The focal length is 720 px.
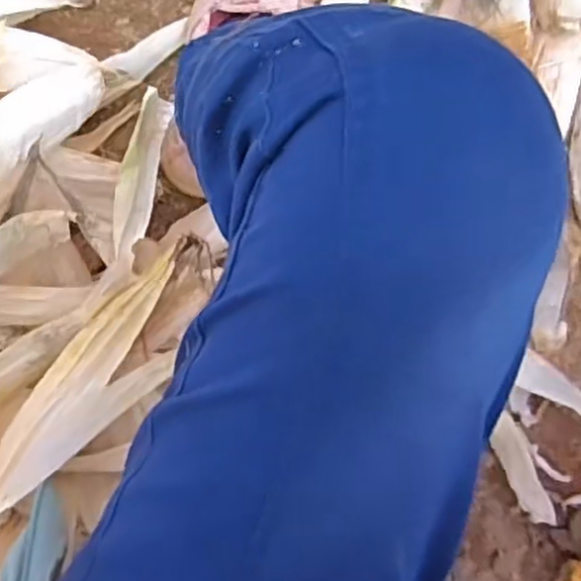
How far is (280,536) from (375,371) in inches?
2.77

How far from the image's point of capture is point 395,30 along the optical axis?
0.774 feet

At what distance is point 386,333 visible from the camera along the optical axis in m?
0.225

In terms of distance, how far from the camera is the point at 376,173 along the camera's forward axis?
0.716 ft

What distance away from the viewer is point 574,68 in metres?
0.704

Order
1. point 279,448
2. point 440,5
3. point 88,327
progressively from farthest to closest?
1. point 440,5
2. point 88,327
3. point 279,448

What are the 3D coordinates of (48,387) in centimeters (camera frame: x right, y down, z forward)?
(-17.5, 6.8, 51.1)

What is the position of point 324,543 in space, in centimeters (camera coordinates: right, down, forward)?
(1.1, 8.7, 25.8)

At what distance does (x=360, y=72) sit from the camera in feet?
0.732

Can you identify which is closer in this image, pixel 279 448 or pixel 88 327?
pixel 279 448

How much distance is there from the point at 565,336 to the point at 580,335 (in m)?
0.022

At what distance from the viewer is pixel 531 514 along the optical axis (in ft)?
2.410

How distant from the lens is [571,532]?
0.753 metres

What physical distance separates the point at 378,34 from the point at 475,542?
0.572m

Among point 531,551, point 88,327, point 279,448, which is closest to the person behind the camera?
point 279,448

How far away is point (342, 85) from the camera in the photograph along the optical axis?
0.226m

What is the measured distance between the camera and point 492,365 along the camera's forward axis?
25.1 centimetres

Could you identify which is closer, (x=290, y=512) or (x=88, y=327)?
(x=290, y=512)

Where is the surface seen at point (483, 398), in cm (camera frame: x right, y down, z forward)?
(6.6, 3.6, 25.7)

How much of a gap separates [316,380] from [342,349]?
0.014 m

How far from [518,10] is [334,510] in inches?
19.93

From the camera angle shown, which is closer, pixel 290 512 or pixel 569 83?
pixel 290 512

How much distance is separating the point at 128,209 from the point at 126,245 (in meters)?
0.030
